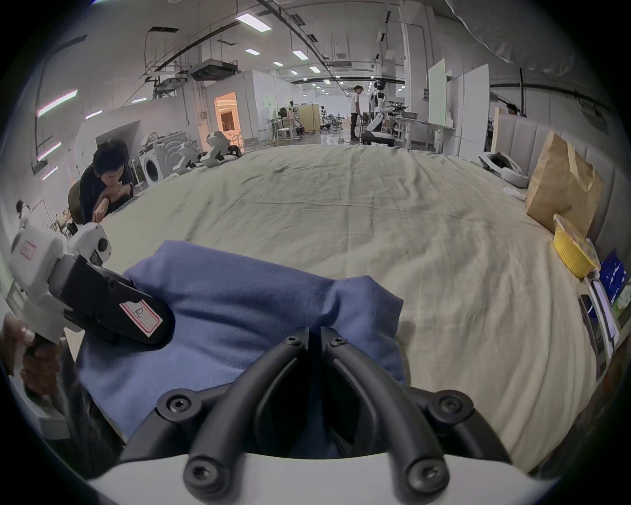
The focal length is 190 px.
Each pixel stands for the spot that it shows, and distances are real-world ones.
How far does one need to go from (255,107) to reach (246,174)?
700.9 centimetres

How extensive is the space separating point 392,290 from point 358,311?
5.9cm

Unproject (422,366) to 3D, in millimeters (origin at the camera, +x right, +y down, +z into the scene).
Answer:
(77, 81, 104)

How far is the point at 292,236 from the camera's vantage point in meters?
0.228

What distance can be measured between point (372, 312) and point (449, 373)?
80 millimetres

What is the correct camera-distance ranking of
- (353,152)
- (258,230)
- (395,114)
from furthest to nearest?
1. (395,114)
2. (353,152)
3. (258,230)

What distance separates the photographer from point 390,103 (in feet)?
9.307

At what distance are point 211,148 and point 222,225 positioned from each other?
2.559 feet

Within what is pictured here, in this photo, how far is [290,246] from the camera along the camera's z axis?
21.4 cm

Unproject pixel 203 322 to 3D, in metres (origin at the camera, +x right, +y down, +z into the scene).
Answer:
(-0.092, 0.057, 0.129)

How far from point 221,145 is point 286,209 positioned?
0.809 metres

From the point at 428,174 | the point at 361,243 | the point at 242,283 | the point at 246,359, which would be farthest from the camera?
the point at 428,174

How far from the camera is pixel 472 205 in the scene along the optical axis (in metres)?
0.289

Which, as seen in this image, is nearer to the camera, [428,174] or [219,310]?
[219,310]

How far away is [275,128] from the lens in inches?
210.86

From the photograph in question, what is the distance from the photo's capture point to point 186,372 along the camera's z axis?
0.102 metres

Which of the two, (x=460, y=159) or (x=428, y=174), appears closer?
(x=428, y=174)

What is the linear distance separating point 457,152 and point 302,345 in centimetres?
394.0

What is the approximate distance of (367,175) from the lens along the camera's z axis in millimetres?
408

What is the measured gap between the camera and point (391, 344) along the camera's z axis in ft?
0.347

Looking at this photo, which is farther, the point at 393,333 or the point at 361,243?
the point at 361,243

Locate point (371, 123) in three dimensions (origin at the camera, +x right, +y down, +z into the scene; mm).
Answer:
(1195, -2747, 3252)

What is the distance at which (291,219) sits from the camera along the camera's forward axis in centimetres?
26.1
